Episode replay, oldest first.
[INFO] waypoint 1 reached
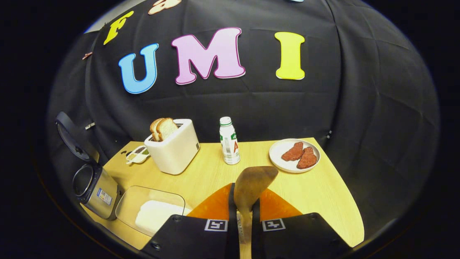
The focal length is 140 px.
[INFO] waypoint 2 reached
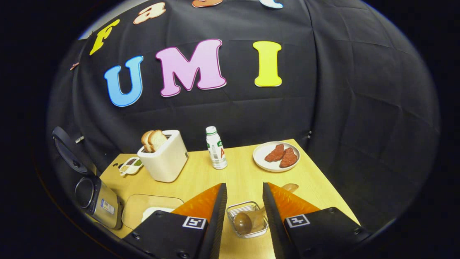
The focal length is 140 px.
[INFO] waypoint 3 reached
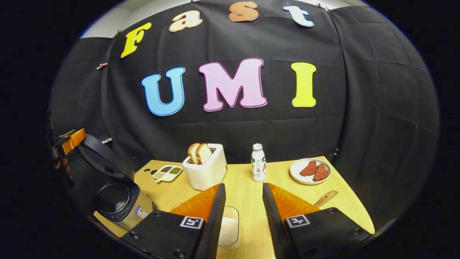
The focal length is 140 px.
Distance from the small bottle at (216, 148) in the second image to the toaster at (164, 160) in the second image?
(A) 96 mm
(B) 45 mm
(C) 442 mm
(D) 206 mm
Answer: D
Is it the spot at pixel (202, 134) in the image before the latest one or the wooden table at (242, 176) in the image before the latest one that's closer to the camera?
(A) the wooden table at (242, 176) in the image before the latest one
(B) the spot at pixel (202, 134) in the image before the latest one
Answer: A
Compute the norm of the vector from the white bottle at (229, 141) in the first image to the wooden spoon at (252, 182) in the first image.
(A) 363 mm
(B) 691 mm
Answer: A
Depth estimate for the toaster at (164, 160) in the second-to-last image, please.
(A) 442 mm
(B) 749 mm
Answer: A
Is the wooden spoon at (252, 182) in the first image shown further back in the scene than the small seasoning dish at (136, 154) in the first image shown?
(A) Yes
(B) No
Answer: B
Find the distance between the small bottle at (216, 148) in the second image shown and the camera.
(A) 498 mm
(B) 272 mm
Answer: A
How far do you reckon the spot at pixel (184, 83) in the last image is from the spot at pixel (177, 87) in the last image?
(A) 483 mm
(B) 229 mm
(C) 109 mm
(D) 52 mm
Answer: D
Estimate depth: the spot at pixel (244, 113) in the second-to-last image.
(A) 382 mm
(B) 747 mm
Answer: B
